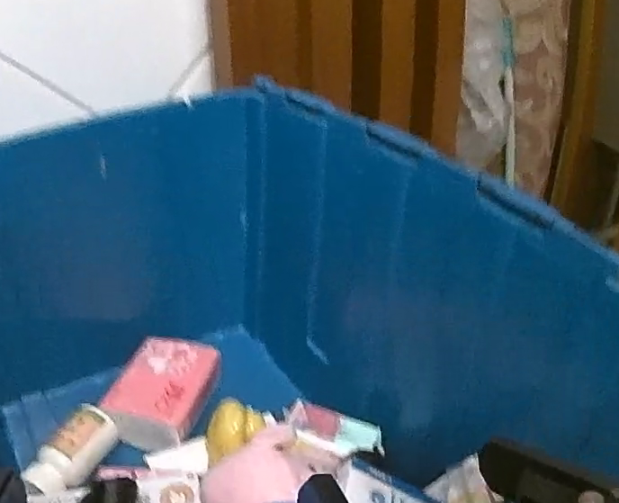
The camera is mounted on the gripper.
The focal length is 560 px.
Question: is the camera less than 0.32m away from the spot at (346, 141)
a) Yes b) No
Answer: b

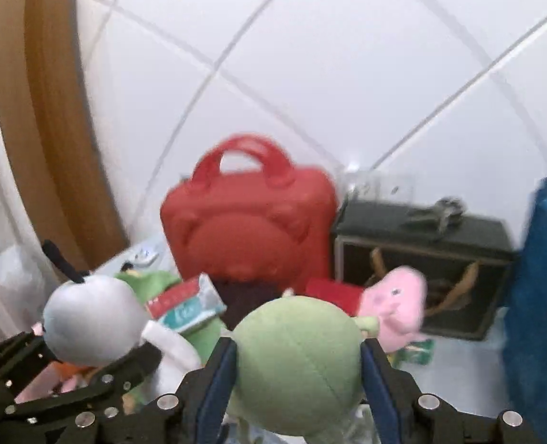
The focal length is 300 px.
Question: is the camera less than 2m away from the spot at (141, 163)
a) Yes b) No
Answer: a

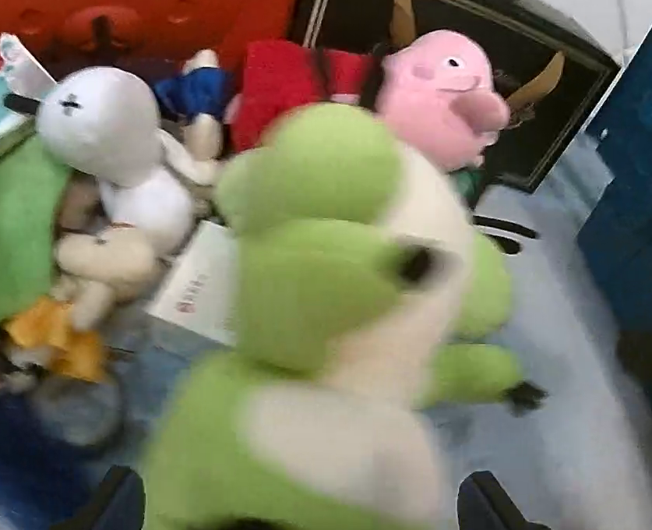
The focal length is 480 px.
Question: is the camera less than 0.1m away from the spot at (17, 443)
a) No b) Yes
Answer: a

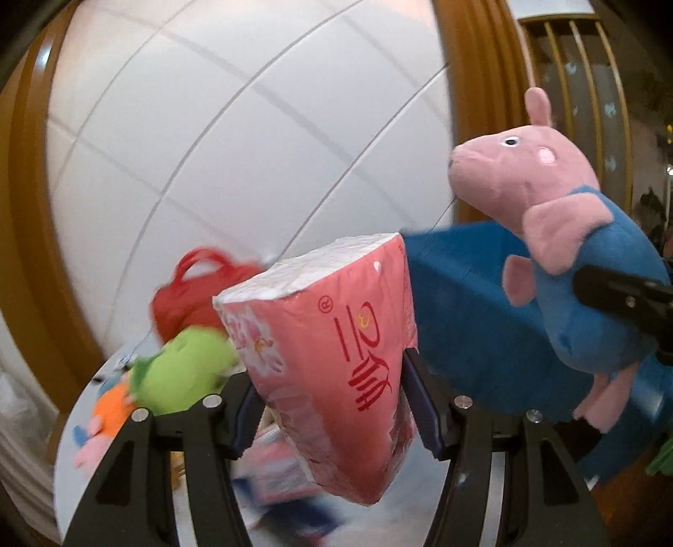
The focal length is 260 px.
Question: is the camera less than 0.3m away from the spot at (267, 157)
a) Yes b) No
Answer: b

